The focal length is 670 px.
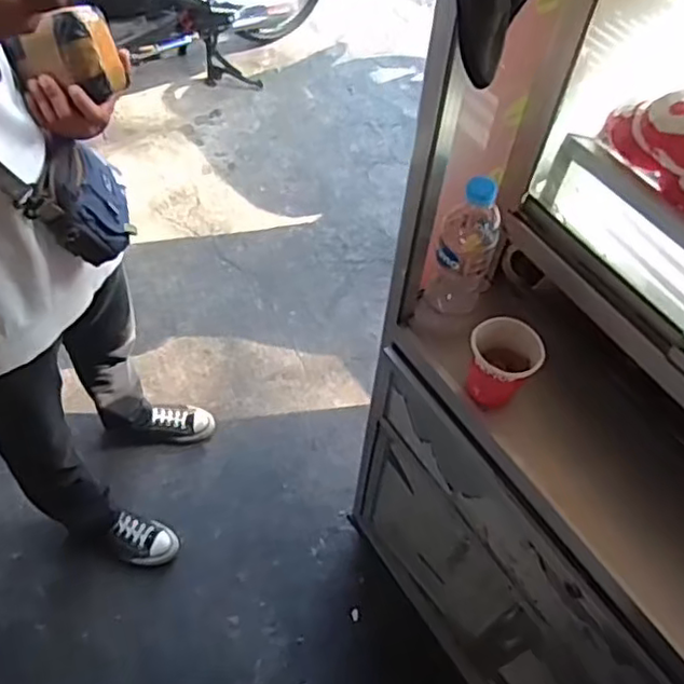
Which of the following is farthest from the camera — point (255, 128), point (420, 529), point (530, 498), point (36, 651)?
point (255, 128)

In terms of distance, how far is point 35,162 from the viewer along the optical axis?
0.840 metres

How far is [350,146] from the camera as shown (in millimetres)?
2296

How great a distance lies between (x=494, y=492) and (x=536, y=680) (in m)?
0.435

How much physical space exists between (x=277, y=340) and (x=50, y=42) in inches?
46.42

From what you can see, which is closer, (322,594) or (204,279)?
(322,594)

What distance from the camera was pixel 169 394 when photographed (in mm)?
1705

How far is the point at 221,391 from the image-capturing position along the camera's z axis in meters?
1.739

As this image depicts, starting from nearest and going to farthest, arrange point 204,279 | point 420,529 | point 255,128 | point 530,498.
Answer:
1. point 530,498
2. point 420,529
3. point 204,279
4. point 255,128

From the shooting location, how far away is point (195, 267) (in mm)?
1895

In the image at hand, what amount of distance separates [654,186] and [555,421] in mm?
276

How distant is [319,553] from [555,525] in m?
0.897

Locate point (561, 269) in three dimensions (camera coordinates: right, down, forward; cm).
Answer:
(25.5, -8.5, 77.3)

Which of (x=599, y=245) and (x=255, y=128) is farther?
(x=255, y=128)

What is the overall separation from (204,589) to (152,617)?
12.1 centimetres

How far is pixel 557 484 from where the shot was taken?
740 mm

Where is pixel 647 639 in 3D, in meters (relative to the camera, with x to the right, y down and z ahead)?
(0.311, 0.302, 0.677)

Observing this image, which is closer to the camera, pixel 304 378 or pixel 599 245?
pixel 599 245

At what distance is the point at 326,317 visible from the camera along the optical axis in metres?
1.926

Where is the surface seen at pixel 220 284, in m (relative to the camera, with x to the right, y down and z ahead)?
(-0.346, -0.165, 1.897)

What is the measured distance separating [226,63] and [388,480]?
1.740 m

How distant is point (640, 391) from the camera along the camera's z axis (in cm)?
77.0

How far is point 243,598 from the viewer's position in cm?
148.7
